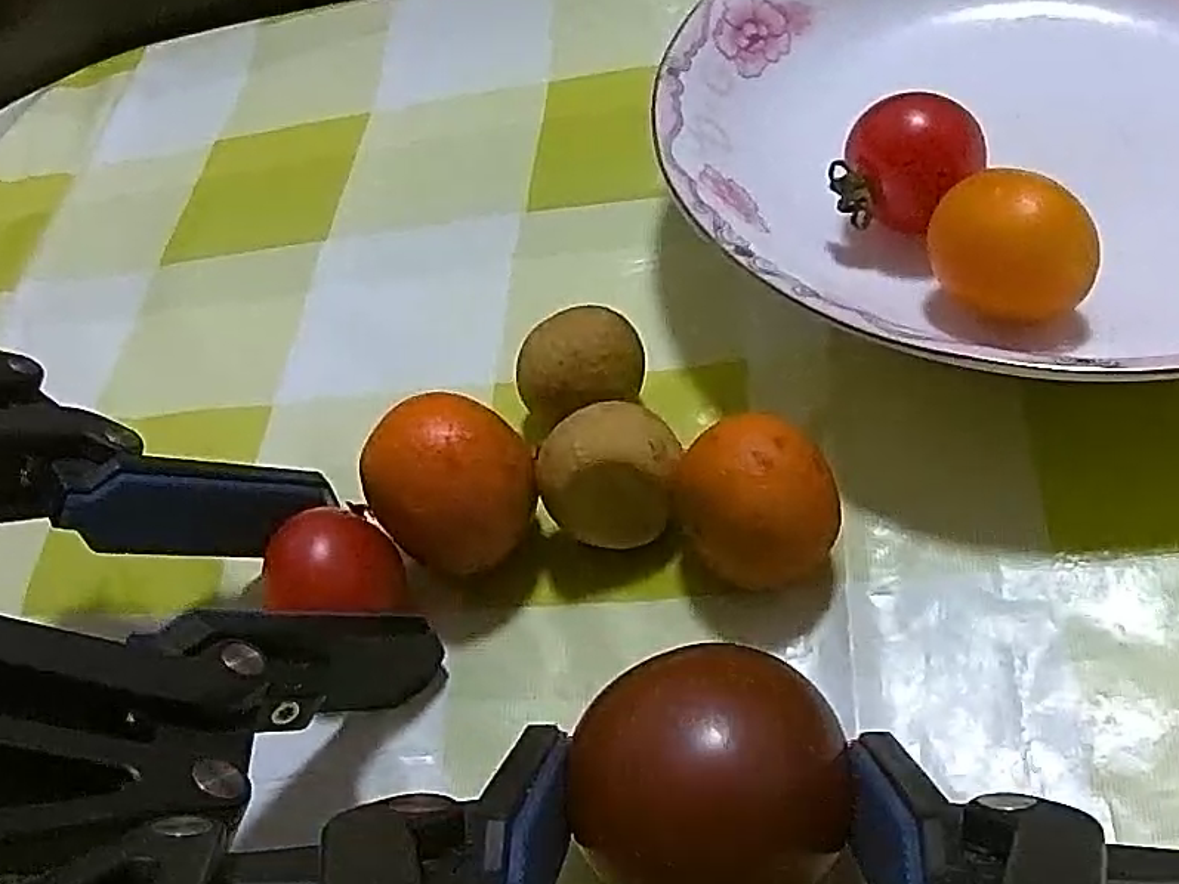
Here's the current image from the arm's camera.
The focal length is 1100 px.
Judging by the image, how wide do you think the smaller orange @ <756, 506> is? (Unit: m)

0.027 meters

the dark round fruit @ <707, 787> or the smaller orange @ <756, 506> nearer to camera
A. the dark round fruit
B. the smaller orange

A

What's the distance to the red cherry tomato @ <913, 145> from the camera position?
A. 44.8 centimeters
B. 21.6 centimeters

B

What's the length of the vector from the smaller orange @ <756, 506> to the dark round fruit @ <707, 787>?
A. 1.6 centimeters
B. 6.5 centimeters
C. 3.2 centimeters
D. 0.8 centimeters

B

